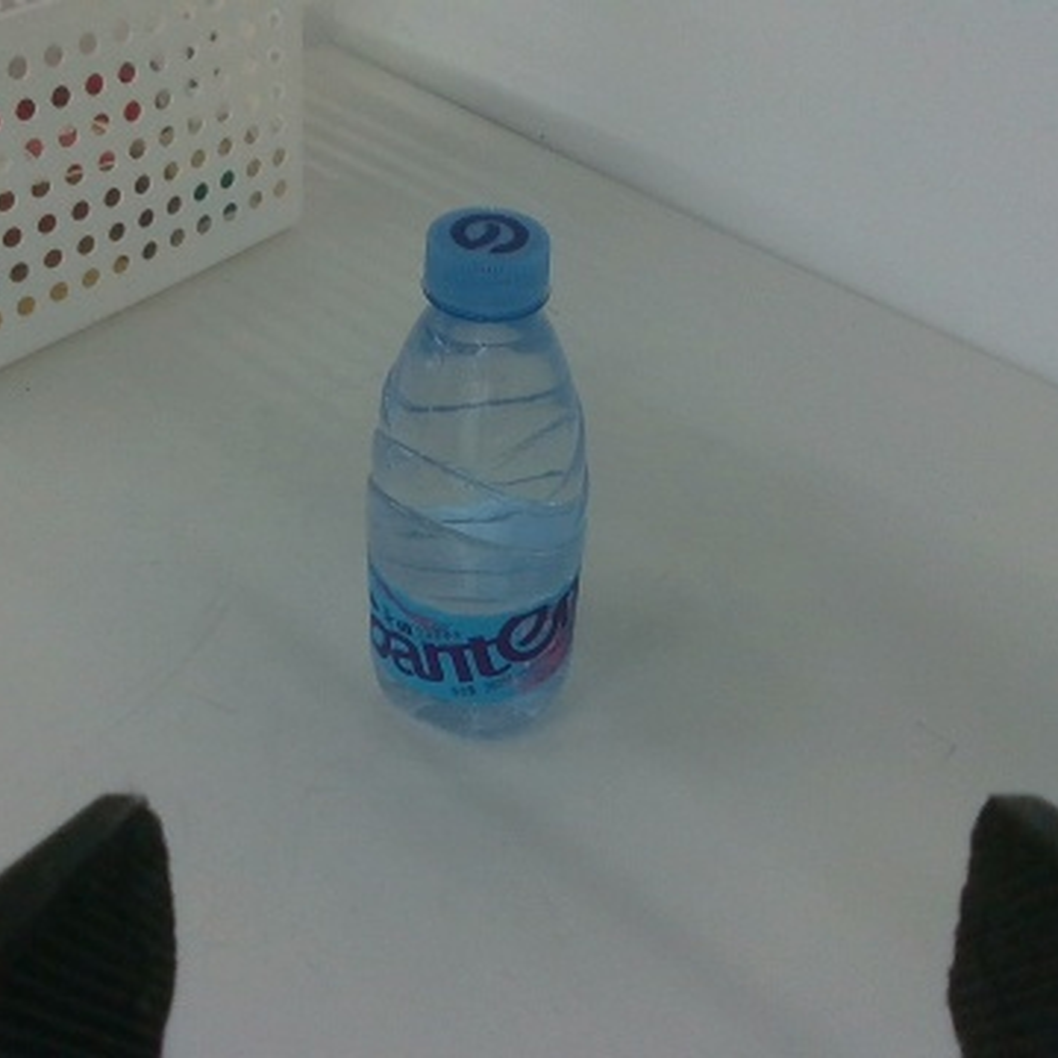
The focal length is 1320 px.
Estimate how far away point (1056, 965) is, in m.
0.099
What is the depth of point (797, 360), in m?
0.578
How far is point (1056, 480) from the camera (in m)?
0.520
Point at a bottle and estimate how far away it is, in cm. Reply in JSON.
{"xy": [480, 442], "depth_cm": 33.8}
